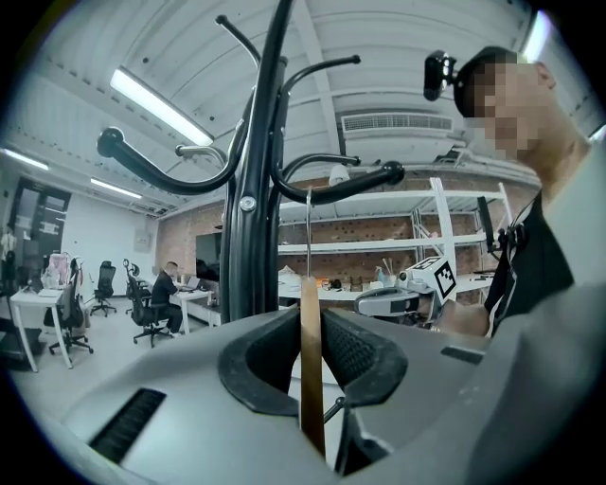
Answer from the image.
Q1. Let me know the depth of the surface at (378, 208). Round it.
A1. 1.5 meters

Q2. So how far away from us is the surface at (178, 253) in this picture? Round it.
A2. 2.9 meters

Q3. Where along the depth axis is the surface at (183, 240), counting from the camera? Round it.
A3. 2.9 meters

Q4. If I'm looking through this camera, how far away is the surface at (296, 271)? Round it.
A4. 2.0 meters

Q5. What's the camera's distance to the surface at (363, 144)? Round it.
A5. 1.4 meters

